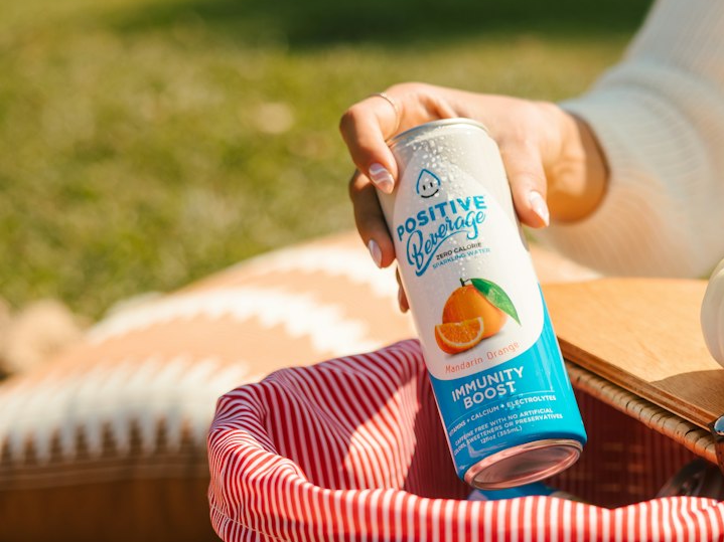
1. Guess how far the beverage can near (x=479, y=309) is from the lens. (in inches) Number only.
35.0
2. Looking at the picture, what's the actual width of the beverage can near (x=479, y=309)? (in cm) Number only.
5.5
